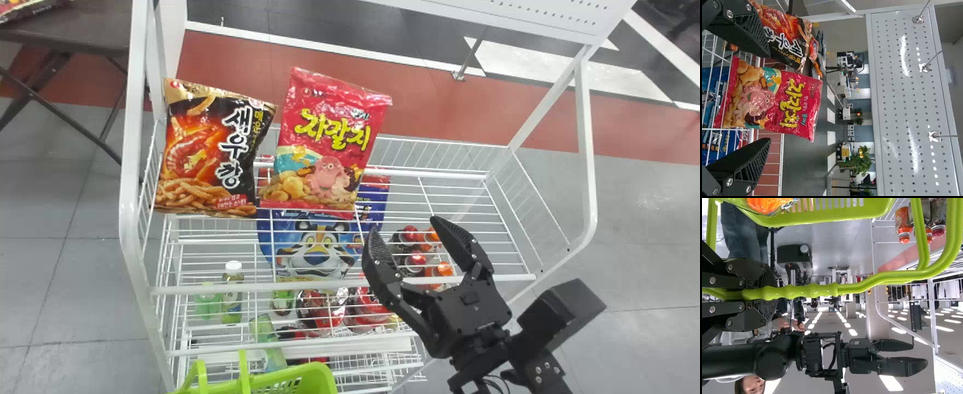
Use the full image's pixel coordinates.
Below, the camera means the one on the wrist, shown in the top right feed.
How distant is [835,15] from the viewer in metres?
0.491

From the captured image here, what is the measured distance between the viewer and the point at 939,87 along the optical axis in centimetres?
40.2

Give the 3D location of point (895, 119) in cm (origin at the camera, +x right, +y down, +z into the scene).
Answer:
(15.3, 5.5, 40.0)

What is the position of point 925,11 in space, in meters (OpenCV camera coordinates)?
(0.258, -0.243, 0.449)

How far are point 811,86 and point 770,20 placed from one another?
20.0cm

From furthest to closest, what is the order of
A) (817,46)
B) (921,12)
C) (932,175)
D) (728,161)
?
(817,46) > (921,12) > (932,175) > (728,161)

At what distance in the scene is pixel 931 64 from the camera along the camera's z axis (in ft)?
1.364

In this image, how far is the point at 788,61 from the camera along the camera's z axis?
440mm

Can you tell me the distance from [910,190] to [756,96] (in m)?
0.416

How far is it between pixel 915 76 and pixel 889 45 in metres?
0.110

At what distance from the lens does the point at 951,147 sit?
369mm

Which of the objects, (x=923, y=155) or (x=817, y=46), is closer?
(x=923, y=155)

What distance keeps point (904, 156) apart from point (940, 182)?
0.297 ft

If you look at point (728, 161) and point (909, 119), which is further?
point (909, 119)

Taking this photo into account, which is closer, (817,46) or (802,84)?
(802,84)

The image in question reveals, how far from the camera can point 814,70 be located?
1702mm

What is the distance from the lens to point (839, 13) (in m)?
0.490

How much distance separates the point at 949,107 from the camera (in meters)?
0.389

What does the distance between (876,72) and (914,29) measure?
0.534ft

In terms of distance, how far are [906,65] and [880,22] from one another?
148 mm

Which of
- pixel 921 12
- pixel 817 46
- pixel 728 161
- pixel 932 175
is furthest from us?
pixel 817 46

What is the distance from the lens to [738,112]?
14.32 inches

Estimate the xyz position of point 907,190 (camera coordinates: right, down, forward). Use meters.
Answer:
(0.166, 0.213, 0.363)
